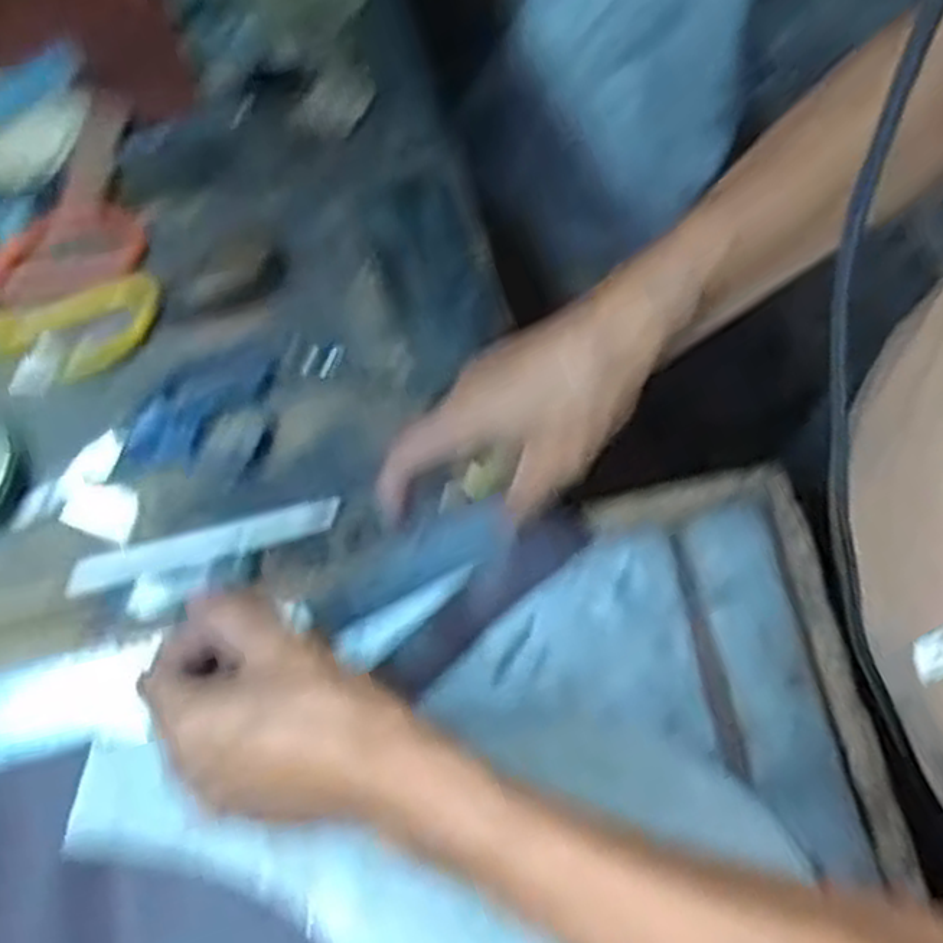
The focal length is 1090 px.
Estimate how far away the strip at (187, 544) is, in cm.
58.9
